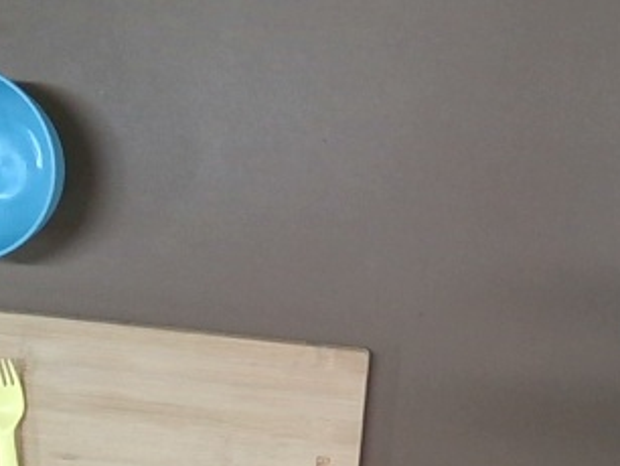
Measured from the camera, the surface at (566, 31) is 563 millimeters away.
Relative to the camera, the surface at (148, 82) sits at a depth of 610 millimeters.
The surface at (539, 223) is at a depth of 571 millimeters.
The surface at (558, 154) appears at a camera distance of 567 millimeters.
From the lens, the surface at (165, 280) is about 615 millimeters away.
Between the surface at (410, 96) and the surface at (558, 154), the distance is 117 millimeters.
